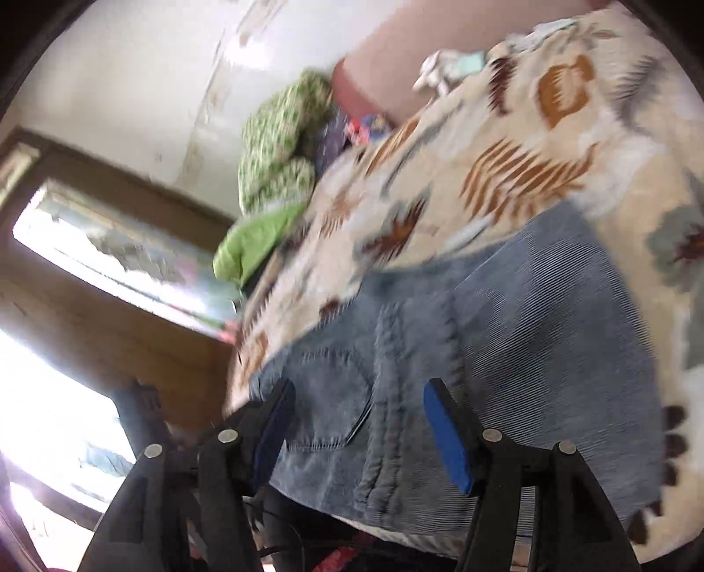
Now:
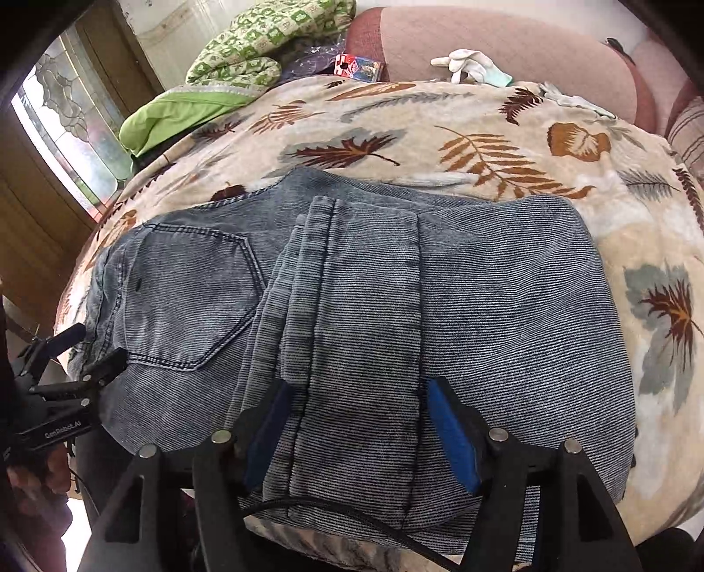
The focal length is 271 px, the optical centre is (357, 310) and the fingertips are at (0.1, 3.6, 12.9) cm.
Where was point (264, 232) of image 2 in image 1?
[361, 339]
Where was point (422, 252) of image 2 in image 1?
[457, 324]
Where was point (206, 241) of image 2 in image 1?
[325, 360]
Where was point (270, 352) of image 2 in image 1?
[382, 424]
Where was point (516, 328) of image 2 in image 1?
[536, 360]
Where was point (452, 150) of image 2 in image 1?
[470, 189]
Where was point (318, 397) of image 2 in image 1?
[408, 444]
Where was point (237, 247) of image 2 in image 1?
[348, 358]
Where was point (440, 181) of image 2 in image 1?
[466, 238]
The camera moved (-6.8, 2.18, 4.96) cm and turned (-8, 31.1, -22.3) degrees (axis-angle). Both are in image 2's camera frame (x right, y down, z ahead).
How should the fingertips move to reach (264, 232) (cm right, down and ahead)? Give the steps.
Match in image 1: (361, 339)
Lens distortion: too large to triangulate
Depth: about 18.5 cm
Right of the camera: about -6.8 cm
Down from the camera: about -5.8 cm
Offset = (right, down, depth) - fingertips = (-6.8, -5.8, 18.5) - (0.1, 3.6, 12.9) = (-6.9, -9.4, 5.6) cm
Would the fingertips close on that exact spot? no
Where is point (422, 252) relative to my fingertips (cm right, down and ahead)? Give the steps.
Match in image 1: (457, 324)
Lens distortion: small
Corrected for the turn = (457, 324) rotated by (8, -31.1, 22.3) degrees = (304, 293)
Parallax in x = 304 - 422 = -118 px
Pixels from centre = 304 - 357 = -53 px
Depth = (focal length * move right - pixels from centre * move ahead) / parallax = (271 * (-6.8) - (-53) * 4.96) / (-118) = (-1842.8 - (-262.88)) / (-118) = -1579.92 / (-118) = 13.4 cm
Right of the camera: about 3.4 cm
Down from the camera: about -3.0 cm
Offset = (right, down, depth) - fingertips = (3.4, -3.0, 13.4) - (0.1, 3.6, 12.9) = (3.3, -6.6, 0.5) cm
Would the fingertips close on that exact spot? no
